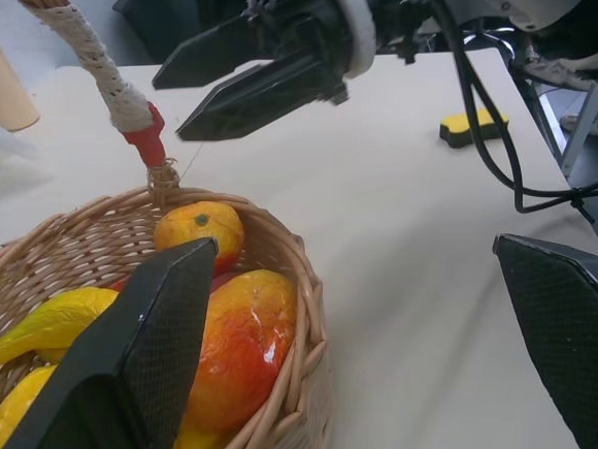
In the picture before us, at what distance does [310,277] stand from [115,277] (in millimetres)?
159

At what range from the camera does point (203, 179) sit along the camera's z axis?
46.3 cm

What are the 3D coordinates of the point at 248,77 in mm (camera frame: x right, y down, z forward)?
(-22, -65, 182)

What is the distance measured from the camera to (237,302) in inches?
7.59

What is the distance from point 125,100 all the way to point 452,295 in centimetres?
25.5

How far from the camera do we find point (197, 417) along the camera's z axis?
0.167m

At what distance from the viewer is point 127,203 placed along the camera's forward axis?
0.898 ft

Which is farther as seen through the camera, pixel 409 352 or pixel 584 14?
pixel 409 352

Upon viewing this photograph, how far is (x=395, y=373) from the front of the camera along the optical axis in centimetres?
26.4

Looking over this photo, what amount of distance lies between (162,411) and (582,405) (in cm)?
7.2

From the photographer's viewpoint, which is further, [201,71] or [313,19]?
[201,71]

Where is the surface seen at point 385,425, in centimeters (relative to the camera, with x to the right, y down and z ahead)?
(5.1, 12.0, 24.1)

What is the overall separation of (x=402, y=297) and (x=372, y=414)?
9.2 centimetres

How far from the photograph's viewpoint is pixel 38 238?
25.5cm

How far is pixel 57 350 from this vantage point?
0.255 meters

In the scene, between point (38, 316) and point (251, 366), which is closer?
point (251, 366)

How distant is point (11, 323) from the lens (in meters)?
0.249

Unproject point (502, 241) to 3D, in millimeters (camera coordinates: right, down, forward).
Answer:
(50, 4, 98)

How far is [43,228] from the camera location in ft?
0.837

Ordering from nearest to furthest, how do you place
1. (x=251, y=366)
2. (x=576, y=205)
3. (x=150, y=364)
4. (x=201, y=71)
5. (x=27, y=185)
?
(x=150, y=364)
(x=251, y=366)
(x=201, y=71)
(x=576, y=205)
(x=27, y=185)

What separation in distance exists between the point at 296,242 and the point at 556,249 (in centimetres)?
16.8

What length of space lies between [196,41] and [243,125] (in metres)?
0.075

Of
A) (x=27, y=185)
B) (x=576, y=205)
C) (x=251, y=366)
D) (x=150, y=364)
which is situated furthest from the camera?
(x=27, y=185)
